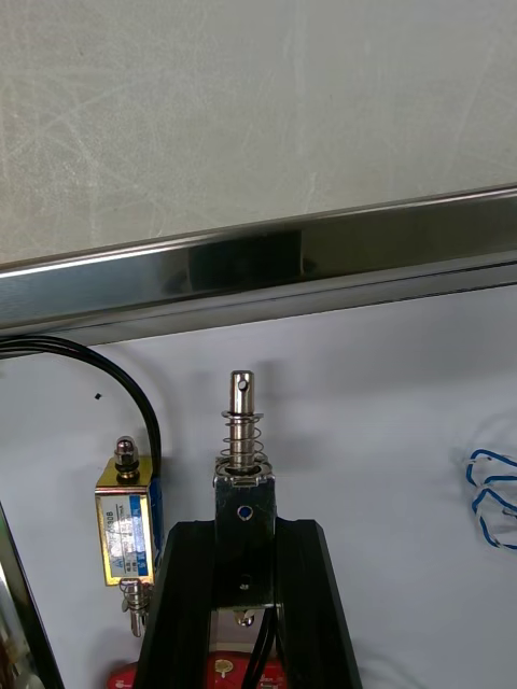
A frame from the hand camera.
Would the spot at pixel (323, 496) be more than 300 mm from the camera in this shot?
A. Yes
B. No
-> B
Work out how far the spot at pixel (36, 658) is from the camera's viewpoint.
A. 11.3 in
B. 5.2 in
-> B
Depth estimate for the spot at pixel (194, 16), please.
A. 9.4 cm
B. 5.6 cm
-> A
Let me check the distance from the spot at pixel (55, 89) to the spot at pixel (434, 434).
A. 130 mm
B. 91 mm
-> A
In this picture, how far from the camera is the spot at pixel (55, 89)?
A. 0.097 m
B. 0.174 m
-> A
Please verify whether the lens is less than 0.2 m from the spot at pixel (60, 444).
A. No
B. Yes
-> B
